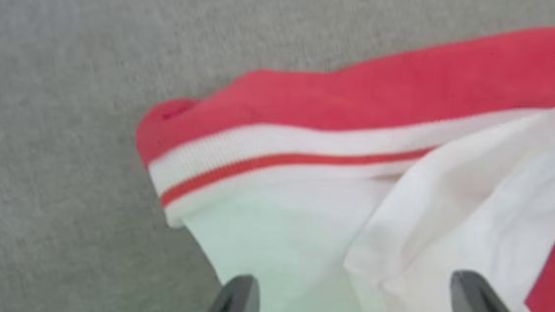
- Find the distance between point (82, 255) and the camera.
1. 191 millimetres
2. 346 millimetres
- 1
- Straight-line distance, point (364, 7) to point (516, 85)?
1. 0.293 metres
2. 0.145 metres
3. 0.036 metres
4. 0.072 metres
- 4
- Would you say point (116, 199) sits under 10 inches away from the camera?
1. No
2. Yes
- 2
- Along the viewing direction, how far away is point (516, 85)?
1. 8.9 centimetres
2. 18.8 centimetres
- 2
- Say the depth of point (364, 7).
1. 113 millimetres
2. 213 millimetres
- 2
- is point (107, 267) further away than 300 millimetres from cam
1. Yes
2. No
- 2
